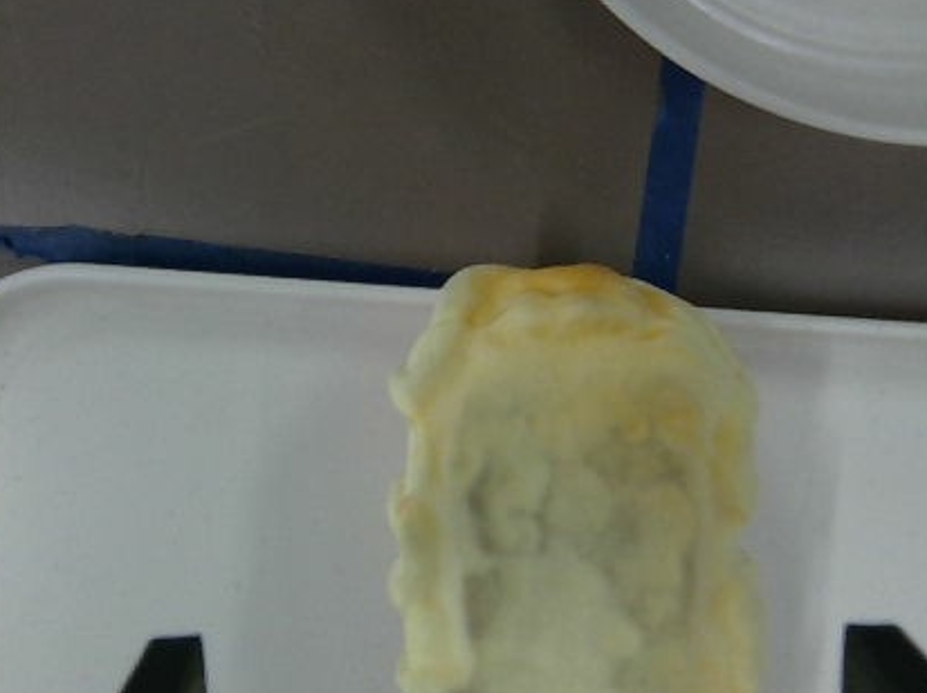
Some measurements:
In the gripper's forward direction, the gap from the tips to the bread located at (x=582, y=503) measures 2.6cm.
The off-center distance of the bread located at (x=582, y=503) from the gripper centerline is 1.3cm right.
